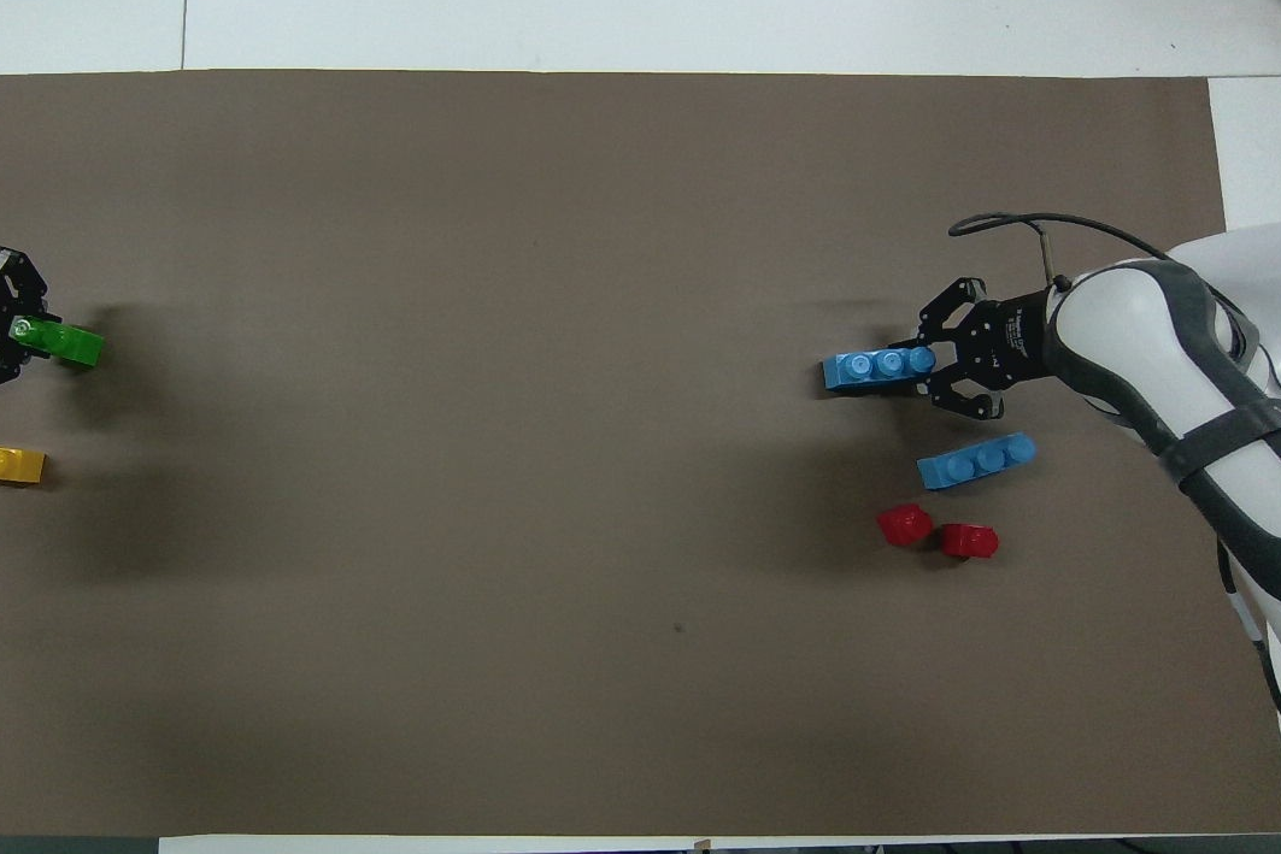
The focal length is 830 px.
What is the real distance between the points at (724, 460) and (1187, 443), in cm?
41.8
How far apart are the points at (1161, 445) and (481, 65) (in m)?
0.718
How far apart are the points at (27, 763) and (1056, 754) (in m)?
1.016
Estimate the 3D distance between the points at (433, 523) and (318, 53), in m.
0.528
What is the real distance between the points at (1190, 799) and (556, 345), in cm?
77.2
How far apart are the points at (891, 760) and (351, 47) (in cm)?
93.4
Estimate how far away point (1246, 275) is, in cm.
55.9
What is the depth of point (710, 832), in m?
0.812
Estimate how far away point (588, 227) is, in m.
0.885
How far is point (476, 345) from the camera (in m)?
0.868
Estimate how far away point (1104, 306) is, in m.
0.532
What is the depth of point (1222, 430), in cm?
45.9
